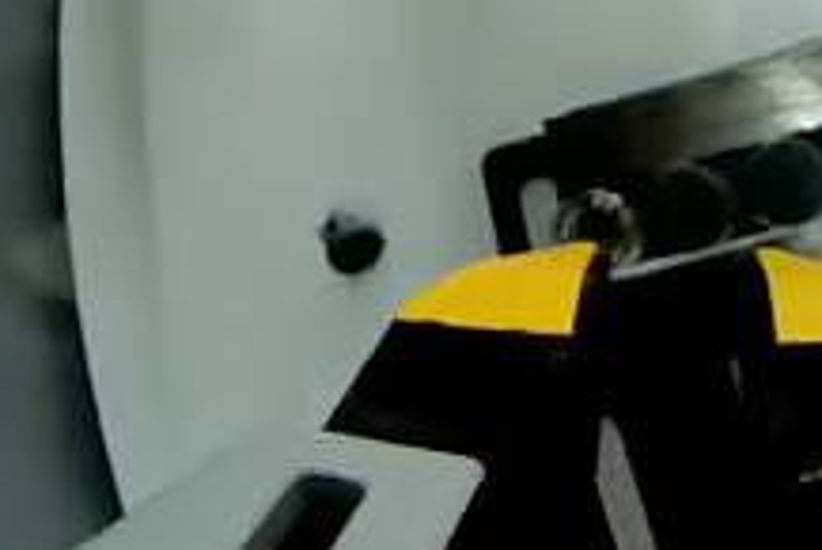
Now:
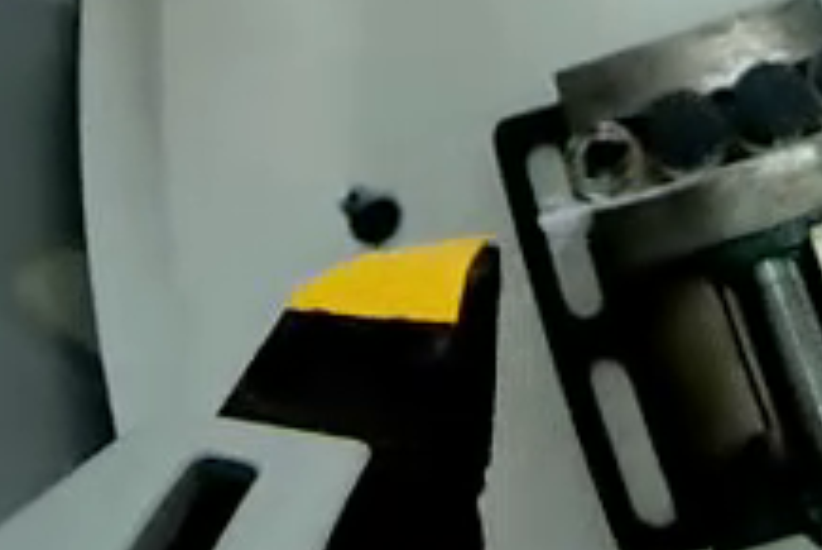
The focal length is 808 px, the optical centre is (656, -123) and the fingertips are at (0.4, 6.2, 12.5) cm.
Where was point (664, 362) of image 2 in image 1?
[659, 422]
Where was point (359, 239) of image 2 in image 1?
[336, 269]
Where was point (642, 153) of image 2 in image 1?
[639, 225]
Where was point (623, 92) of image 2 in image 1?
[625, 148]
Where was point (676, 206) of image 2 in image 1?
[680, 277]
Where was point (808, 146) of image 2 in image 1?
out of view
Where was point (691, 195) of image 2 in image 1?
[696, 268]
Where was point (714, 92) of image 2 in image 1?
[727, 157]
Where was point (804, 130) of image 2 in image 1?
out of view
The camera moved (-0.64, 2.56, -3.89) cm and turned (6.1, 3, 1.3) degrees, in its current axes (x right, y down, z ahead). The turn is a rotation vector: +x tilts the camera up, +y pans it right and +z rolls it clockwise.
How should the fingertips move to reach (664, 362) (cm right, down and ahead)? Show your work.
Match in image 1: (659, 422)
Lens distortion: too large to triangulate
Estimated depth: about 19.2 cm
Right of the camera: about 0.2 cm
Down from the camera: about 13.2 cm
Offset = (right, down, depth) - fingertips = (0.2, 13.2, 19.2) - (0.4, 6.2, 12.5) = (-0.2, 7.0, 6.7) cm
Is that point where the fingertips would close? no
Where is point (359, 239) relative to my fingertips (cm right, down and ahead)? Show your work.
Match in image 1: (336, 269)
Lens distortion: too large to triangulate
Estimated depth: about 22.8 cm
Right of the camera: about -9.5 cm
Down from the camera: about 11.6 cm
Offset = (right, down, depth) - fingertips = (-9.5, 11.6, 22.8) - (0.4, 6.2, 12.5) = (-9.9, 5.4, 10.3) cm
Is that point where the fingertips would close? no
